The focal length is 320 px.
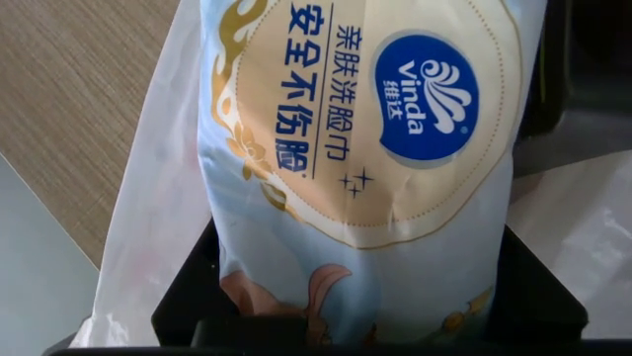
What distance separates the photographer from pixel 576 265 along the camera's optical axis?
0.143 metres

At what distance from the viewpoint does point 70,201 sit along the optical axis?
0.185 metres

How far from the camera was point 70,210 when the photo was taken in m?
0.185

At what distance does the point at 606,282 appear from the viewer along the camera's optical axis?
0.138 metres

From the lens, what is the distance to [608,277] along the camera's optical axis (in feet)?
0.453

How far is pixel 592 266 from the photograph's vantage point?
141 millimetres

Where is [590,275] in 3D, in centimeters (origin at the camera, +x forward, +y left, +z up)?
(14.0, -12.1, -4.4)

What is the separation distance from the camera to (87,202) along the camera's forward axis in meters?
0.184

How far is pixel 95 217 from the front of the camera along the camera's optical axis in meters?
0.183

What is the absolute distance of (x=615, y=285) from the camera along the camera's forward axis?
13.7cm
